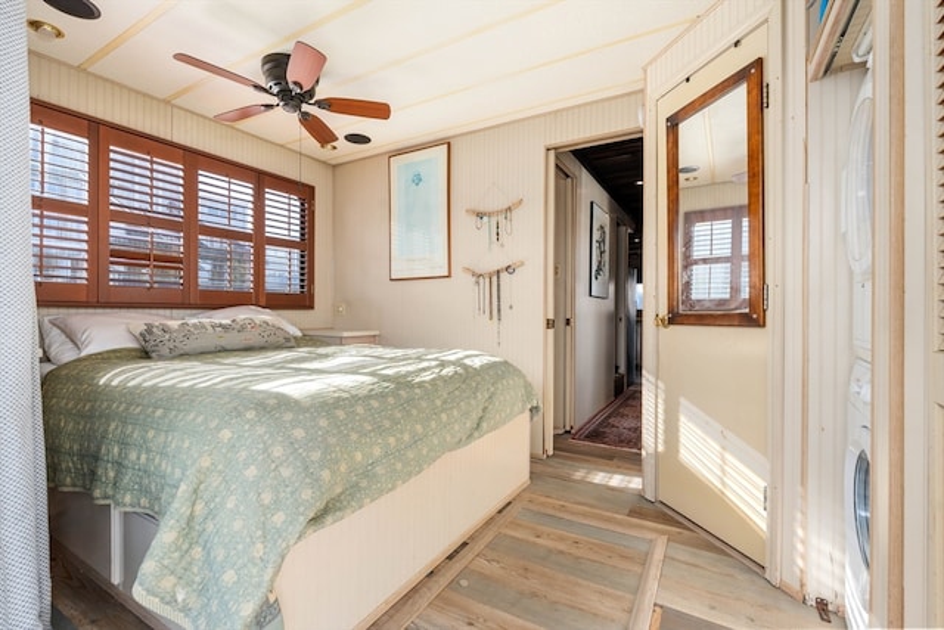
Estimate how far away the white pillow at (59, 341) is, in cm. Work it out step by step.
Endpoints: (40, 316), (68, 362)
Actual size ≈ 28.4 cm
Size in the image = √((68 - 40)² + (362 - 316)²) = 54 px
Focal length ≈ 420 px
Distance = focal length · actual size / size in the image = 420 · 28.4 / 54 = 220.9 cm
